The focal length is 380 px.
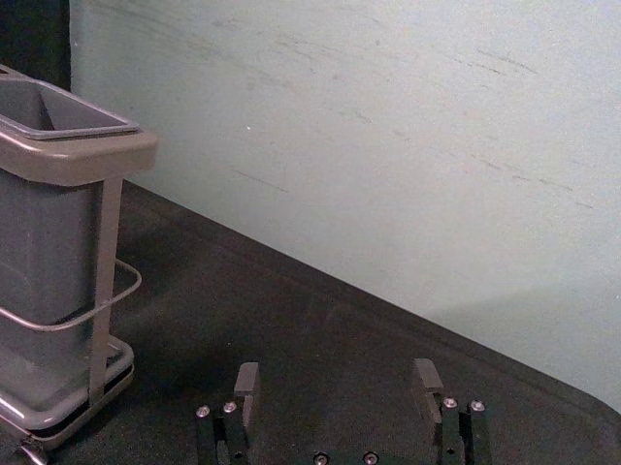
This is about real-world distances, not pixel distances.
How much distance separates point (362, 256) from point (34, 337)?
2.044ft

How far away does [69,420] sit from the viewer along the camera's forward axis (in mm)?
204

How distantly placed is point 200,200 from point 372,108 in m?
0.407

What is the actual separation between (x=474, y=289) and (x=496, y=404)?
401 mm

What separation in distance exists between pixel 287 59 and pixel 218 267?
44.4cm

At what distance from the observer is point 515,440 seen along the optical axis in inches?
11.88

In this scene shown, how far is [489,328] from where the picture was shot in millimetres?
719

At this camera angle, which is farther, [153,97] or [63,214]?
[153,97]

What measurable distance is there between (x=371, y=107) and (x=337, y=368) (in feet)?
1.559

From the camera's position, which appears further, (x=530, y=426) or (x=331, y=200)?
(x=331, y=200)

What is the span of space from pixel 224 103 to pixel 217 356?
1.850ft

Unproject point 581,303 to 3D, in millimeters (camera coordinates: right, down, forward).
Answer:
(466, 121, 648)

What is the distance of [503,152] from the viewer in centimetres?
60.6

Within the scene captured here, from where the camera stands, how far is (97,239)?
0.166 m

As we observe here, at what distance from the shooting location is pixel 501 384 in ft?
1.145

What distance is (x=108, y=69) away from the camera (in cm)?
77.4

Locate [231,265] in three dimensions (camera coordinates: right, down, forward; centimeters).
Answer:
(-7.9, 3.3, 38.5)

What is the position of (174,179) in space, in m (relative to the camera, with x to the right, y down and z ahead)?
(-0.292, -0.116, 0.821)

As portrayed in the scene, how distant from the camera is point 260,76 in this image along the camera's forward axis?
685 mm

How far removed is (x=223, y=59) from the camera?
0.695m

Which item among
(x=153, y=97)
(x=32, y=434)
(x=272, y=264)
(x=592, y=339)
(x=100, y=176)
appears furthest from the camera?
(x=153, y=97)

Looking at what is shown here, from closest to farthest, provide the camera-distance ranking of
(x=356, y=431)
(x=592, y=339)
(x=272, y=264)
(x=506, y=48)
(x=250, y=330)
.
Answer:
(x=356, y=431), (x=250, y=330), (x=272, y=264), (x=506, y=48), (x=592, y=339)
